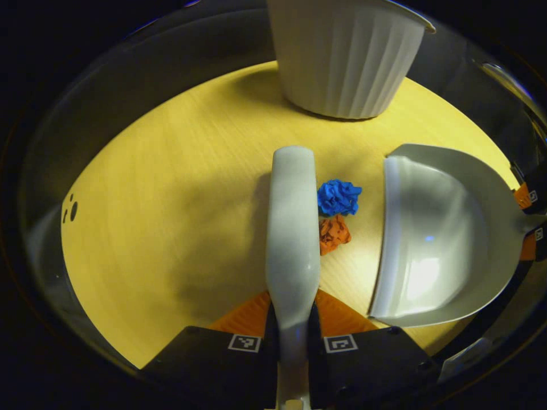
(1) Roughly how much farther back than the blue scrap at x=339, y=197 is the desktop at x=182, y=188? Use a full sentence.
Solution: The difference in camera distance, the desktop at x=182, y=188 minus the blue scrap at x=339, y=197, is 7.2 centimetres.
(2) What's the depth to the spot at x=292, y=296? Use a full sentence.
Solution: The distance between the lens and the spot at x=292, y=296 is 9.7 centimetres.
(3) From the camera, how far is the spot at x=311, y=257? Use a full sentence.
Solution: Seen from the camera, the spot at x=311, y=257 lies at a depth of 10.6 centimetres.
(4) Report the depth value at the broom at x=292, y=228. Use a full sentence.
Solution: Looking through the camera, the broom at x=292, y=228 is about 11.5 centimetres away.
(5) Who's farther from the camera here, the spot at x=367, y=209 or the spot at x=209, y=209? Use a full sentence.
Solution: Of the two, the spot at x=367, y=209 and the spot at x=209, y=209, the farther is the spot at x=209, y=209.
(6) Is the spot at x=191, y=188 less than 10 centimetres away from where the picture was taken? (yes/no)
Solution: no
